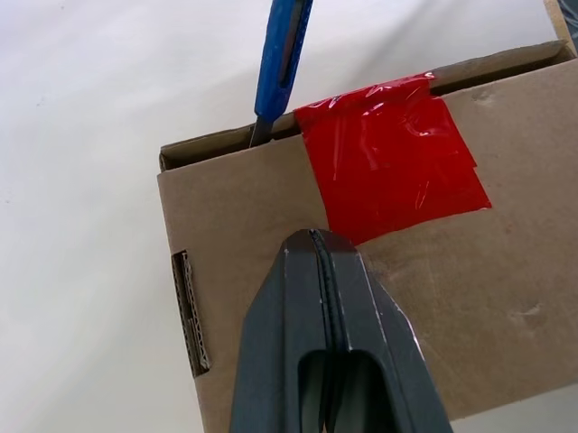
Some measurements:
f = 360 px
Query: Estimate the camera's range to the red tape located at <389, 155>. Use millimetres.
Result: 105 mm
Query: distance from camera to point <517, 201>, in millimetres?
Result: 99 mm
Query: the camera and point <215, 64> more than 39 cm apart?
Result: no
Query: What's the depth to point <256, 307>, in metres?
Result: 0.067 m
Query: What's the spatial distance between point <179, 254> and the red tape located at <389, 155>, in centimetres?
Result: 6.8 cm
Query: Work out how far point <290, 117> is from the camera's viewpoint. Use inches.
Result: 4.4 in
